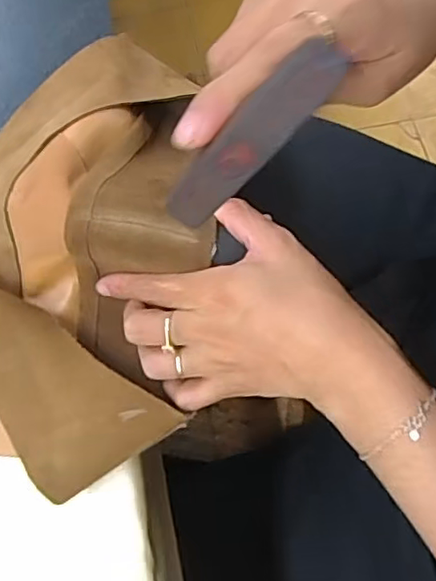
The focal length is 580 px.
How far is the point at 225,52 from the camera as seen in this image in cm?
21.8

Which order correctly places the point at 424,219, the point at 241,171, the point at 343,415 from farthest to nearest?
the point at 424,219 > the point at 343,415 > the point at 241,171

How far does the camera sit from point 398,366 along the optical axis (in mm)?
312

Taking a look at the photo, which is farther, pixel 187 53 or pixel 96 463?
pixel 187 53

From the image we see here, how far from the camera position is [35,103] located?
0.379 metres

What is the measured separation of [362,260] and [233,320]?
0.236 m

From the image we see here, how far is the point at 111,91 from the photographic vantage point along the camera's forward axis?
372 millimetres

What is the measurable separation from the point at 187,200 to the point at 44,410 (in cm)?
19.3

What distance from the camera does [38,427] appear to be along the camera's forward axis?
346mm

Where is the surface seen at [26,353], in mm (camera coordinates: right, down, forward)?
(-113, 34, 350)

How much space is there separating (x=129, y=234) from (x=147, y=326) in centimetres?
5.2

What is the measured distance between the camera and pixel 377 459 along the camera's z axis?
321mm

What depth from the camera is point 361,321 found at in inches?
12.58

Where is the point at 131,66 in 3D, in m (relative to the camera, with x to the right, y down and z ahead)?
(-0.063, -0.162, 0.395)

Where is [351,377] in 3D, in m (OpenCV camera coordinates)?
(0.064, 0.039, 0.314)

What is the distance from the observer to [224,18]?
49.05 inches

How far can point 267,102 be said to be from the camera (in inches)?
6.89

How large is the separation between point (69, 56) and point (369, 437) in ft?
1.011

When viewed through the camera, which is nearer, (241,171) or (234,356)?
(241,171)

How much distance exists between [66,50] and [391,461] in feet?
1.082

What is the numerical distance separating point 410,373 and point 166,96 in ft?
0.751

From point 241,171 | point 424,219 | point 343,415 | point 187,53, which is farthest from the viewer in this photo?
point 187,53
